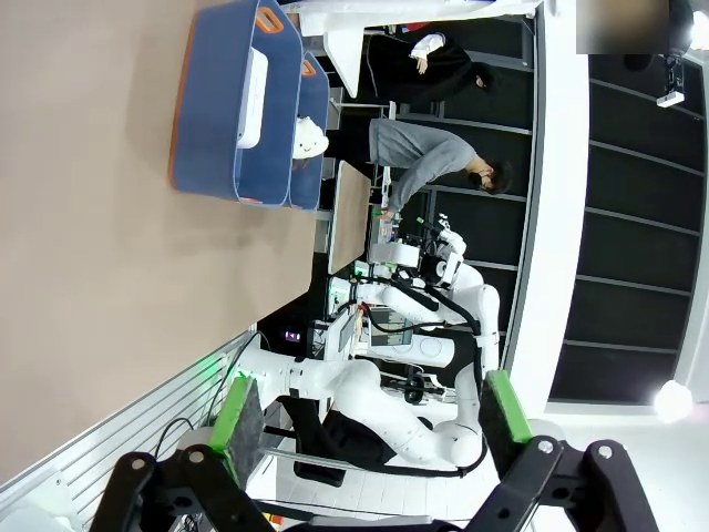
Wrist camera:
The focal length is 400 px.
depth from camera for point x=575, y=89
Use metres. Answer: 3.650 metres
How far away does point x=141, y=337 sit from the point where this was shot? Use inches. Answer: 16.8 inches
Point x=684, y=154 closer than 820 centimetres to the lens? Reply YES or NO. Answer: YES
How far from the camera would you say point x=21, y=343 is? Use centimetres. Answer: 24.7 centimetres
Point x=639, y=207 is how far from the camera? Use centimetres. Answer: 373.7 centimetres
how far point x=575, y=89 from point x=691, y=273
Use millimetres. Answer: 2646 millimetres
